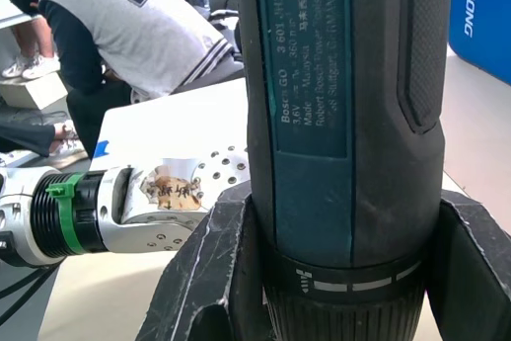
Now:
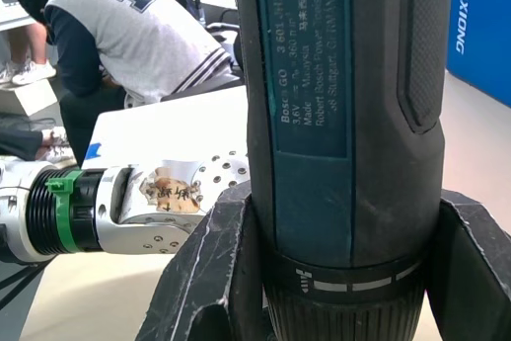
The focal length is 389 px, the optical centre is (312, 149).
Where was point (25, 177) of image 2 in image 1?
[27, 184]
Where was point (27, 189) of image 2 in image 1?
[29, 195]
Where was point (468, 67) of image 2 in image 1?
[476, 50]
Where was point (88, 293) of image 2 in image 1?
[98, 291]
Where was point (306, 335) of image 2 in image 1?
on the gripper
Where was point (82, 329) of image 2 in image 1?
[93, 328]
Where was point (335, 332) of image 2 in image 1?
on the gripper
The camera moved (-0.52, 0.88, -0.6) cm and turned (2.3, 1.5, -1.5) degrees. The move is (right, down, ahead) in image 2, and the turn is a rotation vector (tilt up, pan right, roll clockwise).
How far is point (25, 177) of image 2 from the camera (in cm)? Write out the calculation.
In image 1: (27, 184)
Lens distortion: too large to triangulate
Estimated depth ≈ 25.4 cm
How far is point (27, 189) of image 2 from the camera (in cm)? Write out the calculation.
In image 1: (29, 195)
Lens distortion: too large to triangulate
Estimated depth ≈ 24.8 cm
